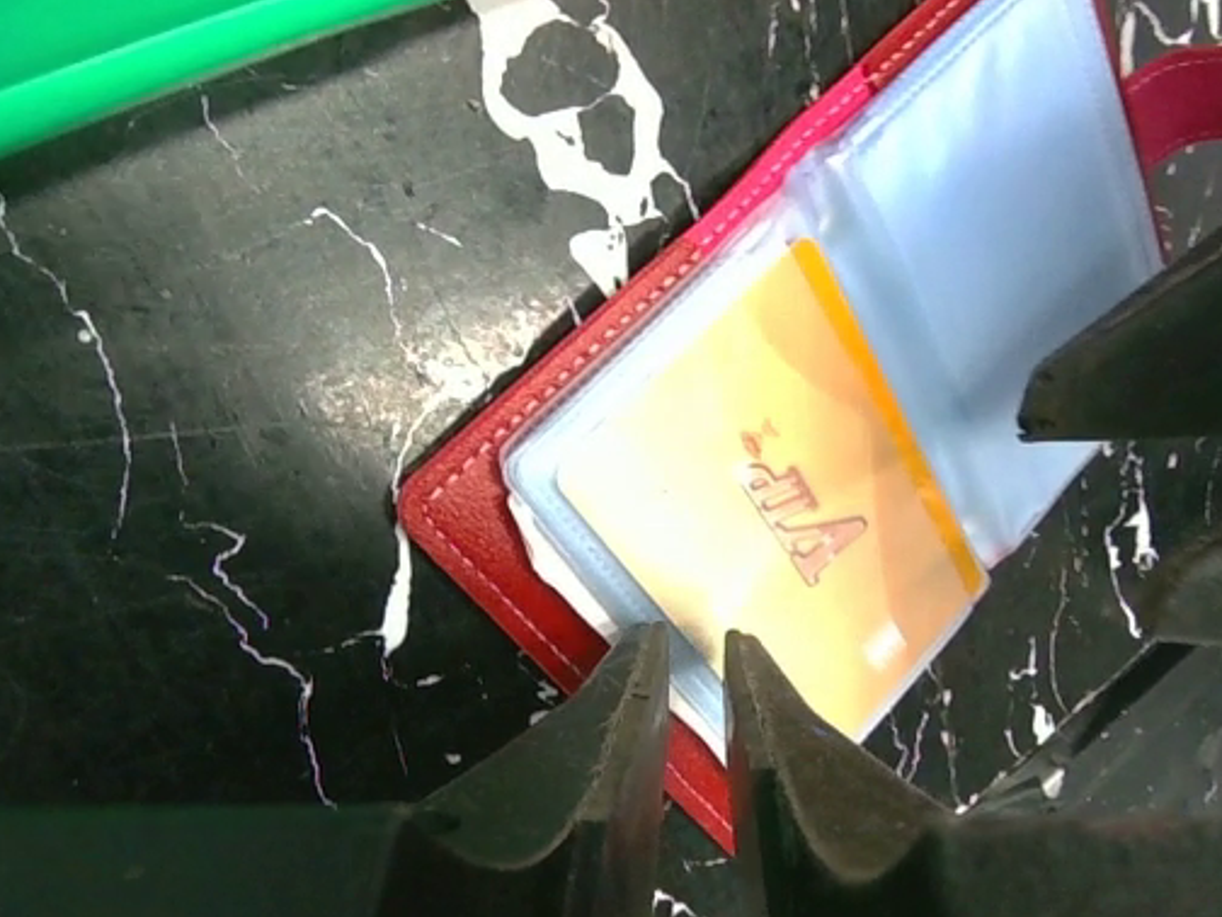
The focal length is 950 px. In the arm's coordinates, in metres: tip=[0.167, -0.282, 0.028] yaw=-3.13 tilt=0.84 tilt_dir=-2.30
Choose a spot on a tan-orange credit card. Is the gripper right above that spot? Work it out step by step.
Tan-orange credit card: pixel (762, 491)
Spot straight below the gripper: (680, 645)
Error right in the image ≈ 0.015 m
Error up in the image ≈ 0.024 m
Image right, in the arm's axes = (cos(yaw), sin(yaw)) = (cos(-3.13), sin(-3.13)) = (-1.000, -0.012)
Image up, in the arm's axes = (-sin(yaw), cos(yaw)) = (0.012, -1.000)
Move = error right × image right + error up × image up = 0.015 × (-1.000, -0.012) + 0.024 × (0.012, -1.000) = (-0.015, -0.024) m
Goal = tip + move = (0.167, -0.282) + (-0.015, -0.024) = (0.152, -0.306) m
Distance to move = √((-0.015)² + (-0.024)²) = 0.028 m
Lined up (within 0.02 m)? 0.028 ≥ 0.02, so no
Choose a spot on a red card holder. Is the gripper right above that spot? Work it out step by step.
Red card holder: pixel (1198, 93)
Spot straight below the gripper: (680, 645)
Error right in the image ≈ 0.115 m
Error up in the image ≈ 0.092 m
Image right, in the arm's axes = (cos(yaw), sin(yaw)) = (cos(-3.13), sin(-3.13)) = (-1.000, -0.012)
Image up, in the arm's axes = (-sin(yaw), cos(yaw)) = (0.012, -1.000)
Move = error right × image right + error up × image up = 0.115 × (-1.000, -0.012) + 0.092 × (0.012, -1.000) = (-0.114, -0.093) m
Goal = tip + move = (0.167, -0.282) + (-0.114, -0.093) = (0.053, -0.375) m
Distance to move = √((-0.114)² + (-0.093)²) = 0.147 m
Lined up (within 0.02 m)? 0.147 ≥ 0.02, so no
